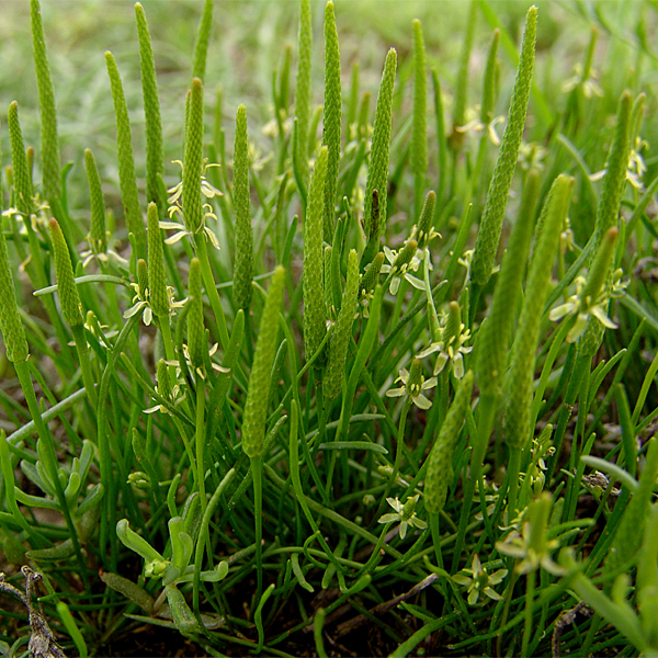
From where the picture was taken, the dried twig at (385, 607) is about 14.6 cm away.
Looking at the slender stem at (50, 466) and the spot at pixel (517, 398), what sits nearer the lens is the spot at pixel (517, 398).
The small yellow flower at (479, 581) sits 13.4 cm from the camera.
The camera depth at the spot at pixel (593, 148) is 20.6 cm.
In this image, the depth of the spot at pixel (253, 428) is roughly 12.3 cm.
The estimated distance from the dried twig at (385, 607) to the slender stem at (50, 466) is 5.4 cm.
